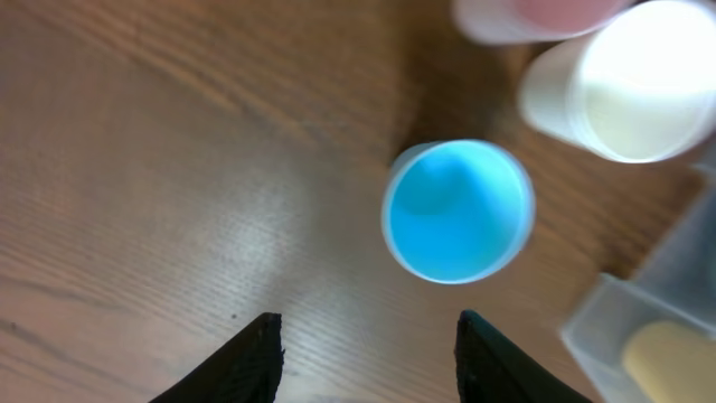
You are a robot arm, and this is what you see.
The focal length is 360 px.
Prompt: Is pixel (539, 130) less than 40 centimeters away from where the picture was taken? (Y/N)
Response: Y

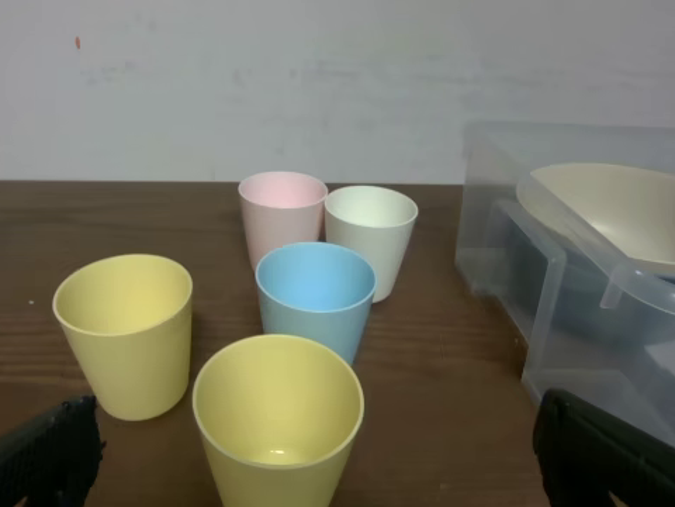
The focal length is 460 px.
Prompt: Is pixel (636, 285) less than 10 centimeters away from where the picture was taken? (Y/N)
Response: N

